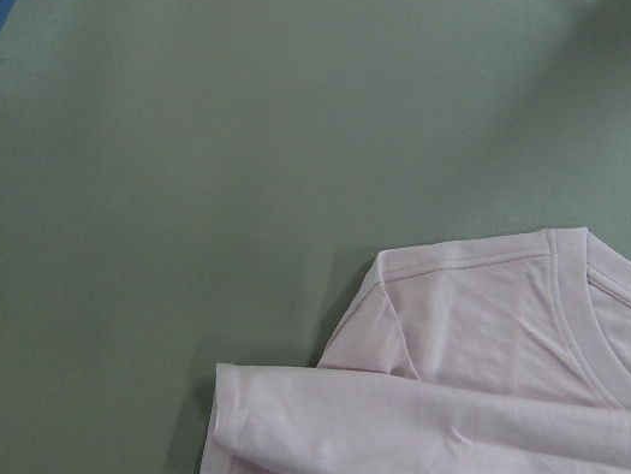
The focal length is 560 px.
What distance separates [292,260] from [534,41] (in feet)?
0.688

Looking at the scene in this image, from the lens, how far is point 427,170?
12.28 inches

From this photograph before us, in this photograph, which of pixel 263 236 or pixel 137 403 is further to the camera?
pixel 263 236

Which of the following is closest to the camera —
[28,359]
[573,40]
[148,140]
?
[28,359]

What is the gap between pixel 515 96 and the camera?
13.26 inches

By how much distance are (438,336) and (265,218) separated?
10.5cm

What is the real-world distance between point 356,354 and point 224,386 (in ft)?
0.215

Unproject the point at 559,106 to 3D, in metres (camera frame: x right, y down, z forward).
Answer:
(0.145, -0.078, 0.339)

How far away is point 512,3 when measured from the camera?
0.360m

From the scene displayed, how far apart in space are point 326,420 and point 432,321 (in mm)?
72

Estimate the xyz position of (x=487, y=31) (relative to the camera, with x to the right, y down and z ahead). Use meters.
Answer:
(0.106, -0.127, 0.350)

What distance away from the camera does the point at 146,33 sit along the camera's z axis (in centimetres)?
31.5

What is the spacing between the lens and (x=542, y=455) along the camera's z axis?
270 mm

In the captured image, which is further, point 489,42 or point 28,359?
point 489,42

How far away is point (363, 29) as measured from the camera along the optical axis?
338mm

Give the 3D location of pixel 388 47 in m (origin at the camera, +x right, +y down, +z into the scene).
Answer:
(0.044, -0.113, 0.336)

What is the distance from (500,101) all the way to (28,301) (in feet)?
0.914

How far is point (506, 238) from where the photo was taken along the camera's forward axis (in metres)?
0.305

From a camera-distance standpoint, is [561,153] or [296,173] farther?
[561,153]

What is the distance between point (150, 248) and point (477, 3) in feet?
0.829

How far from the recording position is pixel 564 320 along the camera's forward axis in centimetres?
29.4

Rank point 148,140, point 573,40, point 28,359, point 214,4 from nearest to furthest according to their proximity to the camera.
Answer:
point 28,359, point 148,140, point 214,4, point 573,40

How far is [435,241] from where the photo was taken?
0.299 meters
